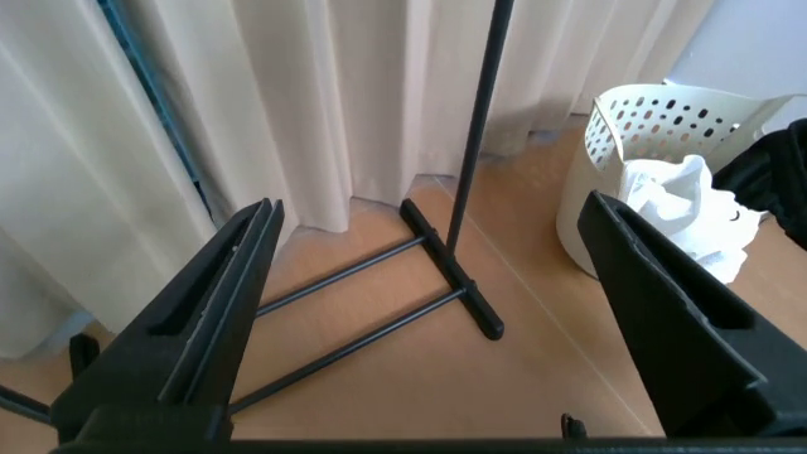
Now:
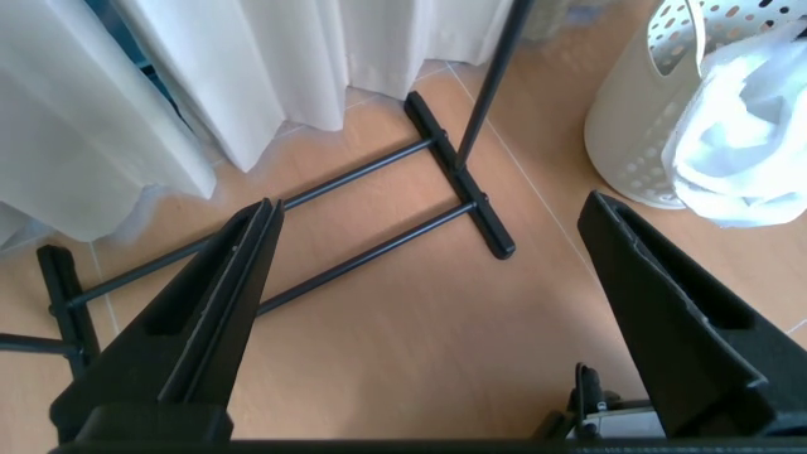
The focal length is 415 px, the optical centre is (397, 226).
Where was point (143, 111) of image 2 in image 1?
[188, 209]
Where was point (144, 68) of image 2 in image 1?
[195, 182]
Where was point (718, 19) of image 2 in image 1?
[646, 135]
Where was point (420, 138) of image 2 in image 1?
[414, 236]
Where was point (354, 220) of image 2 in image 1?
[357, 307]
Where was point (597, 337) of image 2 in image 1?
[592, 411]
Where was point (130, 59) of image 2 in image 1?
[187, 171]
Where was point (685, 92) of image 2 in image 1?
[620, 182]
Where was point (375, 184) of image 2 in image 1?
[375, 276]
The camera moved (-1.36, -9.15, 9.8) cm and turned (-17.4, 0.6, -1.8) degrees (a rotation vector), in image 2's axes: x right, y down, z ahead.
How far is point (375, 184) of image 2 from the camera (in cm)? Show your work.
Match in image 1: (375, 276)
Lens distortion: small
Corrected for the turn = (375, 276) rotated by (17.4, -0.6, 1.8) degrees = (371, 148)
Parallax in y = 148 - 184 = -36 px
Pixels from centre = 148 - 226 = -78 px
Depth = (focal length * move down - pixels from centre * move ahead) / parallax = (415 * (-9.15) - (-78) * 9.8) / (-36) = (-3797.25 - (-764.4)) / (-36) = -3032.85 / (-36) = 84.2 cm
